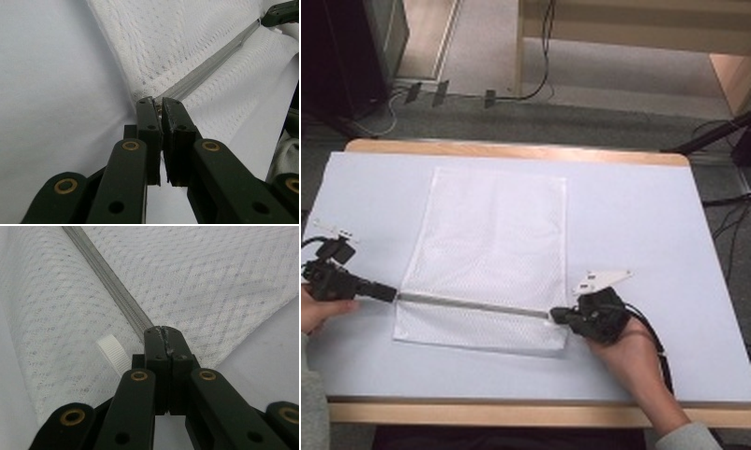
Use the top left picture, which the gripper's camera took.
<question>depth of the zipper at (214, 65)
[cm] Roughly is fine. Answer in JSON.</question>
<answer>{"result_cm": 20}</answer>
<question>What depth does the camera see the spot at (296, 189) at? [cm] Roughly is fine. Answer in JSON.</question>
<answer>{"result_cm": 6}</answer>
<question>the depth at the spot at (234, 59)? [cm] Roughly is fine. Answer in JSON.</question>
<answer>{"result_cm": 22}</answer>
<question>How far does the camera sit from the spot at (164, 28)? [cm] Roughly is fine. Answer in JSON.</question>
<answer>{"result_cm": 16}</answer>
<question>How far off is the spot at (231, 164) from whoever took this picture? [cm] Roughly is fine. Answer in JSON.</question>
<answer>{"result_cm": 6}</answer>
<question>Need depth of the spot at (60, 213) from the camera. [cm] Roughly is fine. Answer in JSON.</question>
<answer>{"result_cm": 5}</answer>
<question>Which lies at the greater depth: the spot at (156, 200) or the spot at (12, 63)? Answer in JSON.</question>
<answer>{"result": "spot at (156, 200)"}</answer>
